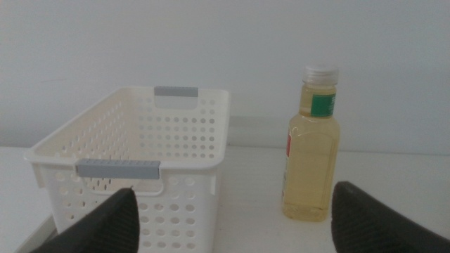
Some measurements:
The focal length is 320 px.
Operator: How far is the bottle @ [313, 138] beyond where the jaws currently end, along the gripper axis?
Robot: Approx. 24 centimeters.
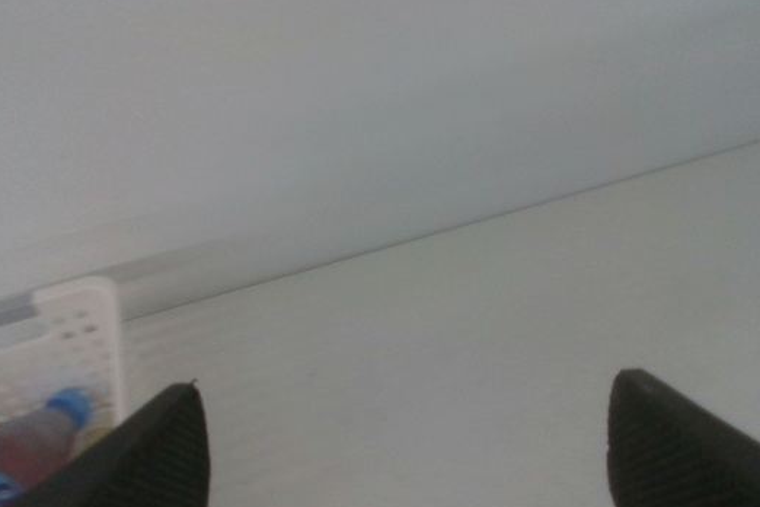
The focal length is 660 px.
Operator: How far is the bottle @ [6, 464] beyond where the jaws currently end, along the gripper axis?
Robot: Approx. 24 centimeters.
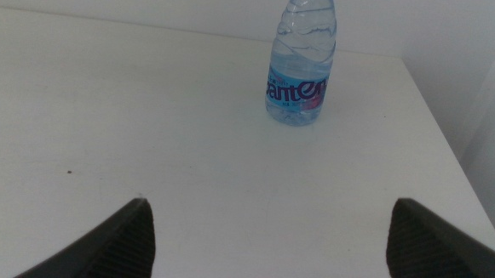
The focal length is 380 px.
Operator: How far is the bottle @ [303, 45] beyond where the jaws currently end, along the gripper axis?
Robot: Approx. 29 centimeters.
